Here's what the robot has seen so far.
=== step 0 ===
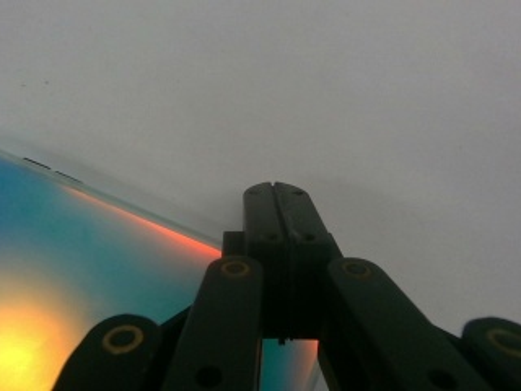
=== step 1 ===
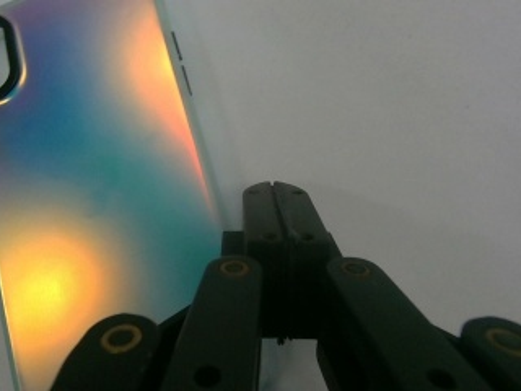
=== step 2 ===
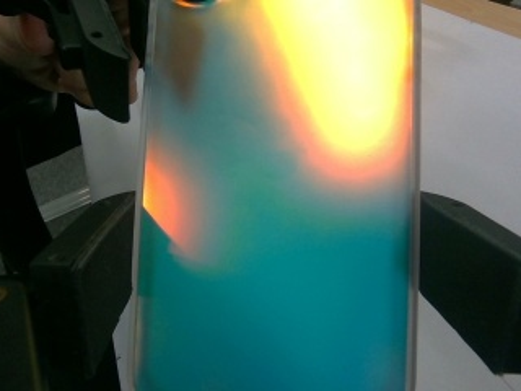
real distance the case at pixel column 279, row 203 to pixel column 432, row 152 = 11.1 inches
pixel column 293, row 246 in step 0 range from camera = 2.9 inches
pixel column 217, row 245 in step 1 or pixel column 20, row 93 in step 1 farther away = Pixel column 20, row 93 in step 1
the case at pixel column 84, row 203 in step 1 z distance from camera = 3.8 inches
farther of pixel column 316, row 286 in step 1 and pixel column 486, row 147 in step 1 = Pixel column 486, row 147 in step 1
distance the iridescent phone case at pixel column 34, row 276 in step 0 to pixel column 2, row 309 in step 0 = 0.6 inches
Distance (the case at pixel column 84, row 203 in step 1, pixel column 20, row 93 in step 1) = 2.3 inches
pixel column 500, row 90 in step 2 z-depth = 14.3 inches
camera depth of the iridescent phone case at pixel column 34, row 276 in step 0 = 4.4 inches
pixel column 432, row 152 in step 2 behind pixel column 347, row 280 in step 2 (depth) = 9.3 inches
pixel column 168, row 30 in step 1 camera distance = 4.9 inches
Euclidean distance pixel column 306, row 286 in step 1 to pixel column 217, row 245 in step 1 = 1.1 inches
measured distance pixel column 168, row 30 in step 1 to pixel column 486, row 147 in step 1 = 4.4 inches
